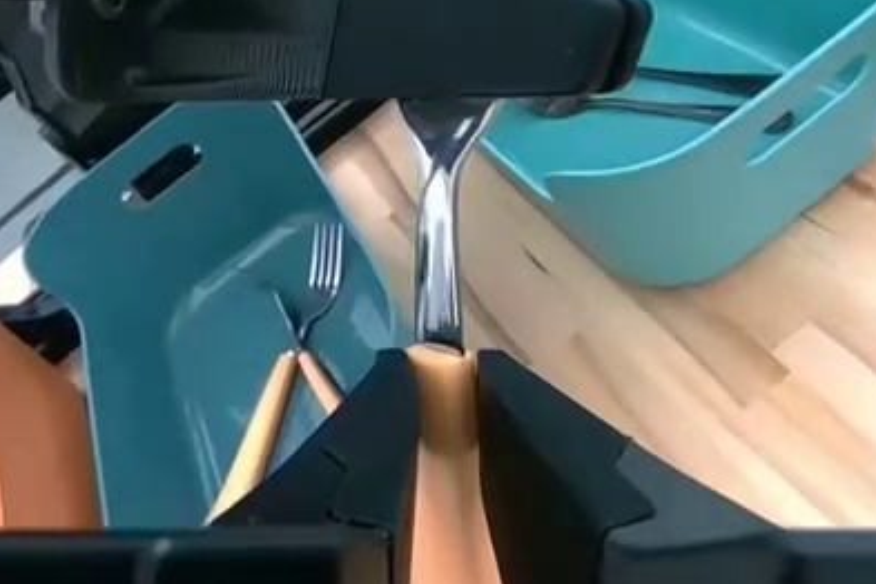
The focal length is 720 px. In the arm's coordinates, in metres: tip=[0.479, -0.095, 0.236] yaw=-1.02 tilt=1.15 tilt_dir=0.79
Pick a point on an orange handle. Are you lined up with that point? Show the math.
Orange handle: pixel (442, 433)
Going straight down, the gripper lands at: (453, 375)
Gap right in the picture ≈ -0.001 m
Gap up in the picture ≈ -0.011 m
Picture right, in the arm's axes = (cos(yaw), sin(yaw)) = (cos(-1.02), sin(-1.02)) = (0.523, -0.852)
Picture up, in the arm's axes = (-sin(yaw), cos(yaw)) = (0.852, 0.523)
Move = gap right × picture right + gap up × picture up = -0.001 × (0.523, -0.852) + (-0.011) × (0.852, 0.523) = (-0.010, -0.005) m
Goal = tip + move = (0.479, -0.095) + (-0.010, -0.005) = (0.469, -0.100) m
Length of the move = √((-0.010)² + (-0.005)²) = 0.011 m
Lined up (within 0.02 m)? 0.011 < 0.02, so yes
